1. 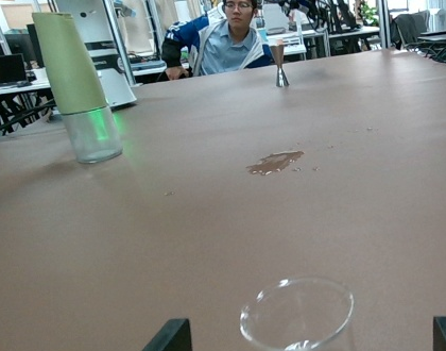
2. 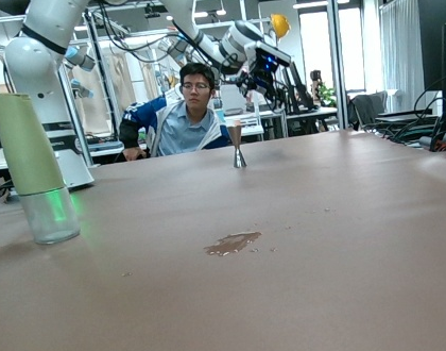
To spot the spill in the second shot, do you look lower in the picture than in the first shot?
Yes

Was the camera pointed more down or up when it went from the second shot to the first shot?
Down

